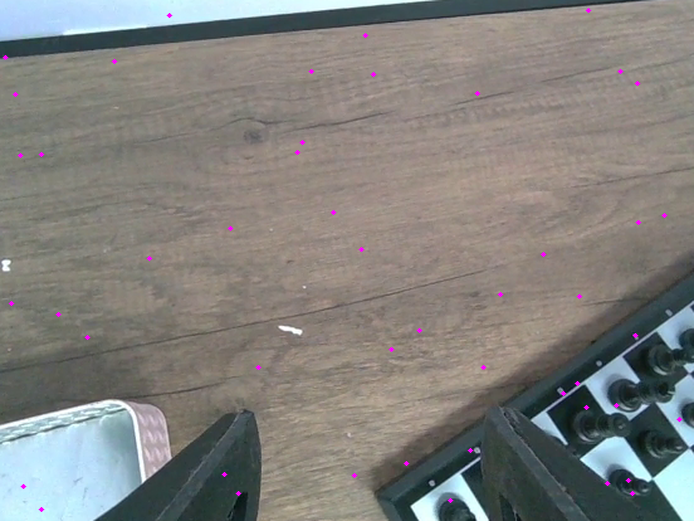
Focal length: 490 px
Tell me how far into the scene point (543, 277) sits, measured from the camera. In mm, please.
332 mm
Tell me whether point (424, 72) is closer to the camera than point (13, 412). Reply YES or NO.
NO
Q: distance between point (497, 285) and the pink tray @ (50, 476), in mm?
287 mm
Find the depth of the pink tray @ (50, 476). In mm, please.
273 mm
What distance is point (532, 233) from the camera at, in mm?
343 mm
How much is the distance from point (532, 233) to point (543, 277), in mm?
33 mm
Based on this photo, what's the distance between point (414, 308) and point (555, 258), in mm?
108 mm
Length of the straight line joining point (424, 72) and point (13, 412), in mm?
358 mm
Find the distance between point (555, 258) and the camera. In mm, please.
337 mm
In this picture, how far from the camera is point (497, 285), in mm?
328 mm
